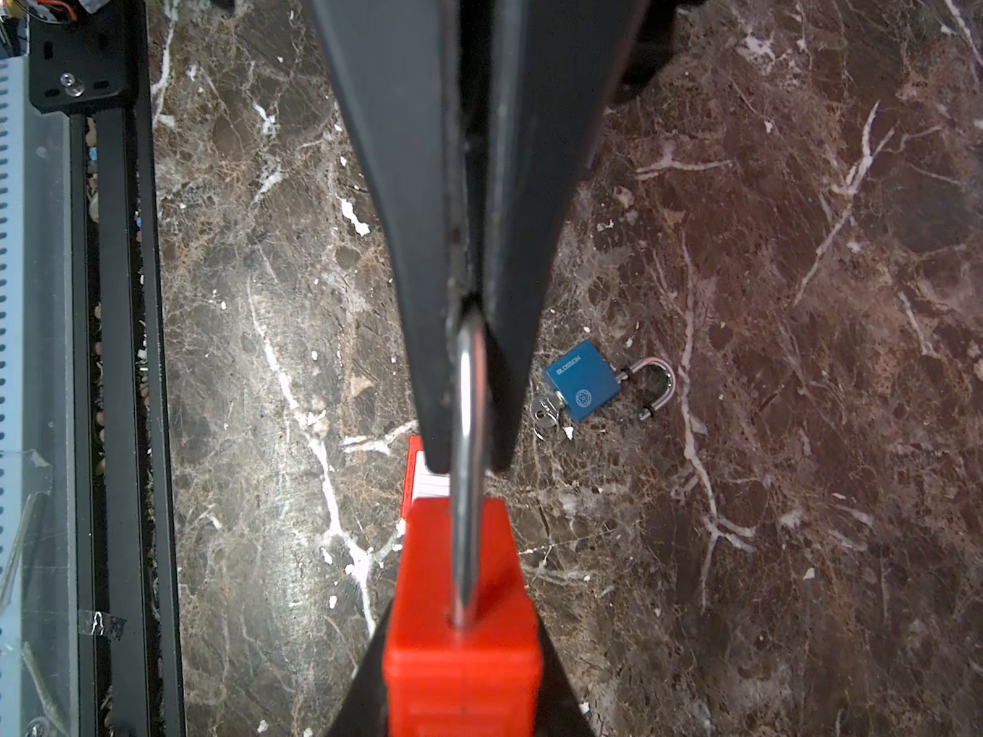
Input: Which vertical direction in the frame gets the small blue padlock at (582, 380) over to the red plastic-bodied padlock at (460, 649)?
Output: down
Input: If I nudge the gripper to the left, will it move away from the small blue padlock at (582, 380)?
Output: yes
Input: After the gripper moves 6.8 cm in its pointing direction, are the fingertips short of the point level with the small blue padlock at (582, 380)?
Output: yes
Input: Hey, can you tell me whether the small blue padlock at (582, 380) is closer to the camera or farther from it than the red plastic-bodied padlock at (460, 649)?
Output: farther
